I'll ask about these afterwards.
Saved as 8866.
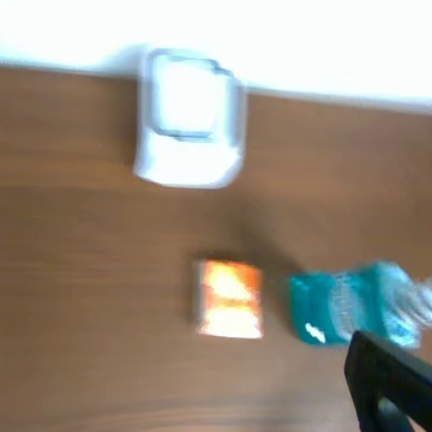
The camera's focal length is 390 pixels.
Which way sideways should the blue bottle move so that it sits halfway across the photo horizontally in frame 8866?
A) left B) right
A

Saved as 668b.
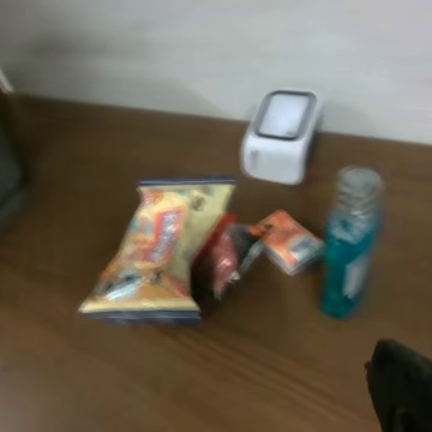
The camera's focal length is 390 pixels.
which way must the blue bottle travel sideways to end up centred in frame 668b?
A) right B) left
B

